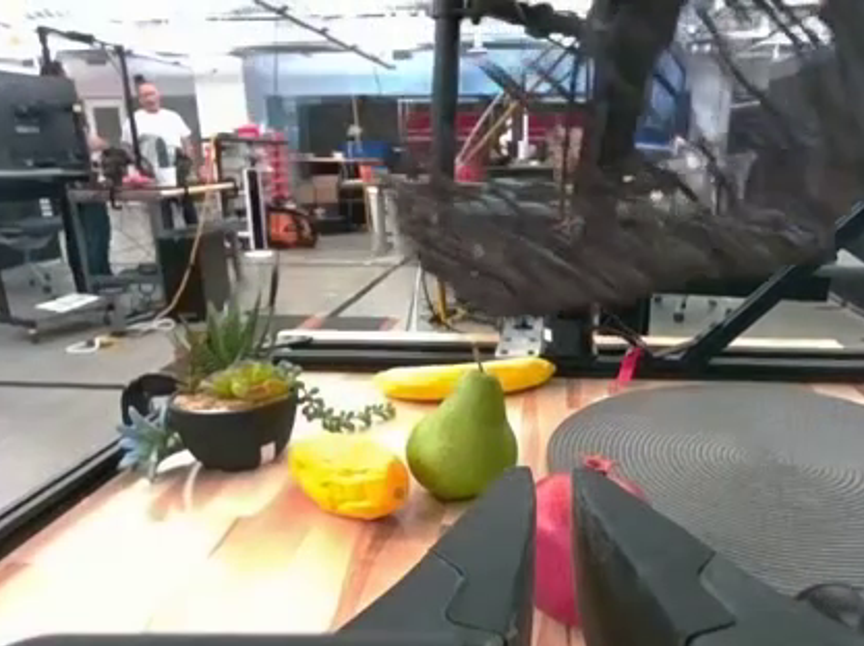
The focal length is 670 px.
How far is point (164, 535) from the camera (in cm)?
47.9
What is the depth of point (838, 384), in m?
0.738
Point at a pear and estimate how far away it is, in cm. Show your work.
Location: (461, 452)
Edges: (424, 486), (504, 405)
Span in the image = √((504 - 424)² + (486 - 405)²) = 114 px
Physical span ≈ 8.4 cm
Depth = focal length · physical span / span in the image = 670 · 8.4 / 114 = 49.4 cm
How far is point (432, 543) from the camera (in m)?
0.461
